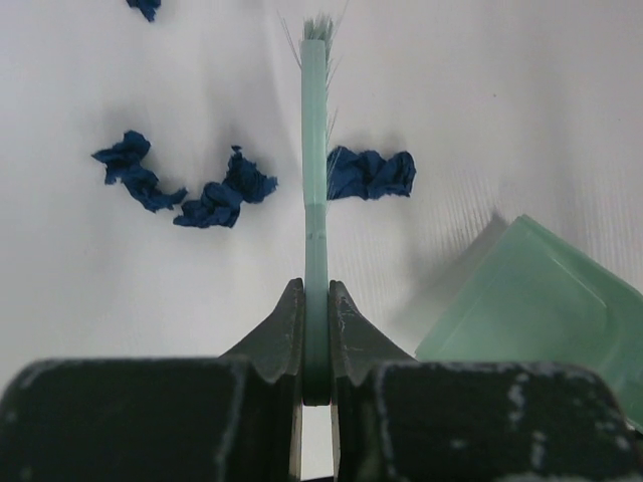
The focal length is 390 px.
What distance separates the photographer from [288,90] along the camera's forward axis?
1.079ft

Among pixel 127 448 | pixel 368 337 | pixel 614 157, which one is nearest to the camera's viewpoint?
pixel 127 448

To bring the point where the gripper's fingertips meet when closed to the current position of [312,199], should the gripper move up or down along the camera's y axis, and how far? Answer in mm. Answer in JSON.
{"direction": "up", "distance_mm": 36}

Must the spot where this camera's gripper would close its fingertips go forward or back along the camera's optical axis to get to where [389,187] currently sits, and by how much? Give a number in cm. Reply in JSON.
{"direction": "forward", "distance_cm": 15.7}

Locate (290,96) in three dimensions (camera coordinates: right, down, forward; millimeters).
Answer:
(-29, -124, 329)

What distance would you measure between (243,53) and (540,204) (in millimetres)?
282

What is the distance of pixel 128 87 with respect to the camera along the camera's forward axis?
33.1 centimetres

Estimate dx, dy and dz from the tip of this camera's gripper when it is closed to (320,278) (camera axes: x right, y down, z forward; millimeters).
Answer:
(0, -6, -12)

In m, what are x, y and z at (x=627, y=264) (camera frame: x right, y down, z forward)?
(0.261, 0.018, 0.335)

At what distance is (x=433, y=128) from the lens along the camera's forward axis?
1.080 ft

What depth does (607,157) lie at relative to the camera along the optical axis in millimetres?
329

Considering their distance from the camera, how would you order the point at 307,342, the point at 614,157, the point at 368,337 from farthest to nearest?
the point at 614,157, the point at 307,342, the point at 368,337

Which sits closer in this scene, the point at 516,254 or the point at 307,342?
the point at 307,342

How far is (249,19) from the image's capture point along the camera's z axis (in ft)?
1.07

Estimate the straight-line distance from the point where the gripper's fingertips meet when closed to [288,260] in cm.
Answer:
19.1

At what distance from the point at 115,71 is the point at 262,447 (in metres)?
0.37

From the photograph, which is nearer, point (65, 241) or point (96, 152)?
point (96, 152)

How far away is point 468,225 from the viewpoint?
33.4 centimetres

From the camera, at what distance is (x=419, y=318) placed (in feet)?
1.12

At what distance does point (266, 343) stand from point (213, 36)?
0.32 meters

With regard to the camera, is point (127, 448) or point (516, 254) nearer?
point (127, 448)

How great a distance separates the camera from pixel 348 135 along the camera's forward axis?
1.085ft

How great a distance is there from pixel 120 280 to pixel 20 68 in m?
0.20

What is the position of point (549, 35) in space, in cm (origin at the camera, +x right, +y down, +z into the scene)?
(18.7, -17.4, 32.3)

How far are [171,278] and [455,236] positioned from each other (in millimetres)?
248

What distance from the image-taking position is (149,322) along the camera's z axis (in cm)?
34.3

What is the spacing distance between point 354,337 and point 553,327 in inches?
11.60
